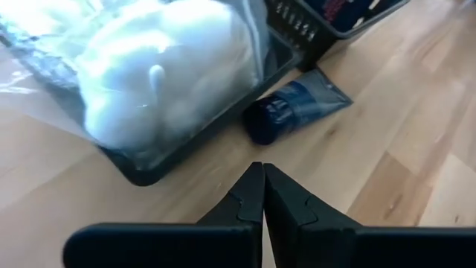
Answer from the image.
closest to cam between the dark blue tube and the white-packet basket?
The white-packet basket is nearer.

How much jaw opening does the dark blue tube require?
Best guess: 3.2 cm.

